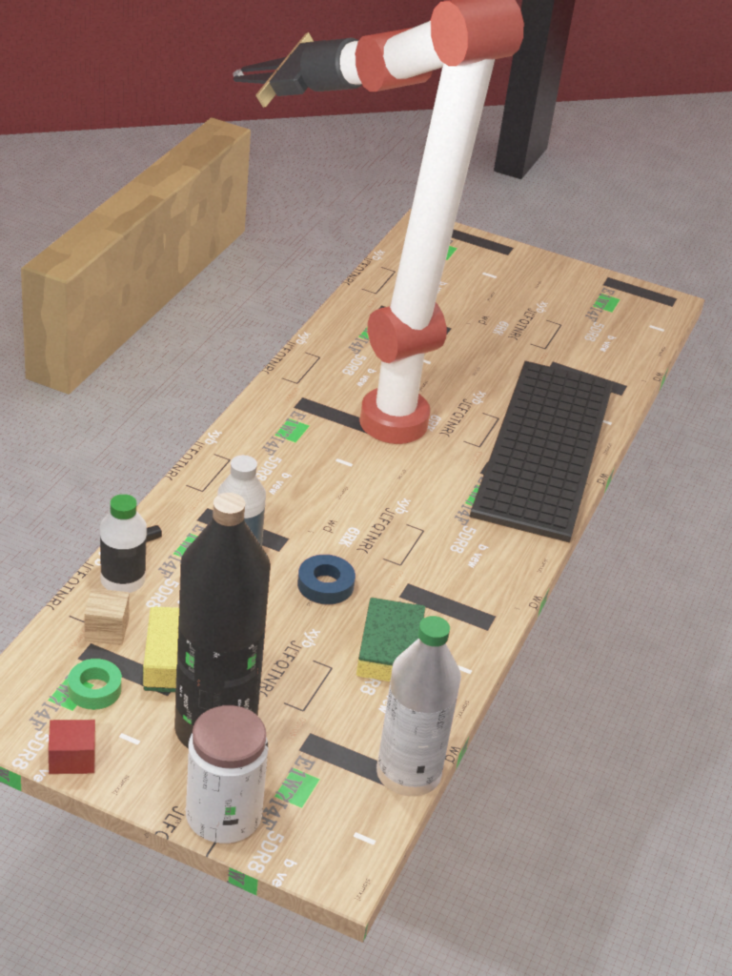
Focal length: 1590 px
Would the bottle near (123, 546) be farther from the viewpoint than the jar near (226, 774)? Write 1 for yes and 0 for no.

1

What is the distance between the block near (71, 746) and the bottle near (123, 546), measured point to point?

around 0.9 ft

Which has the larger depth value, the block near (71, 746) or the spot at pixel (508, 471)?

the spot at pixel (508, 471)

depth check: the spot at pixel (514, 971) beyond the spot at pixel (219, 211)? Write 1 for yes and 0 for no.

0

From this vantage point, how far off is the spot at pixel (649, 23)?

around 14.3 ft

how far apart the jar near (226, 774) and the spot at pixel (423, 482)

around 2.1 ft

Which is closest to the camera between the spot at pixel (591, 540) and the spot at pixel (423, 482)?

the spot at pixel (423, 482)

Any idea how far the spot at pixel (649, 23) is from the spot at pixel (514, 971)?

around 9.7 ft

